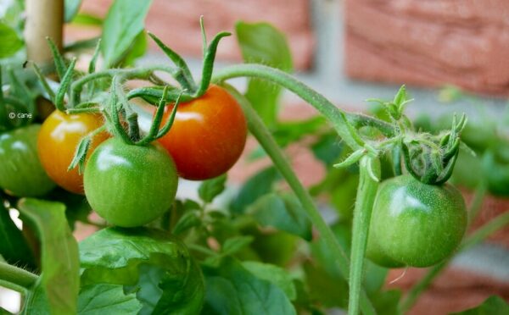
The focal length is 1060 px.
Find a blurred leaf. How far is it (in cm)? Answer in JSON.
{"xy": [265, 54], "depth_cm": 46.3}
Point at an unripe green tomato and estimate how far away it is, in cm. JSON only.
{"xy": [415, 223], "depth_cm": 32.3}
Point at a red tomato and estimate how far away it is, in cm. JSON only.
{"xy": [206, 135], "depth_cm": 34.1}
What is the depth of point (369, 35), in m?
0.635
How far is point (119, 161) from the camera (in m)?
0.315
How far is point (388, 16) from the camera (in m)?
0.622
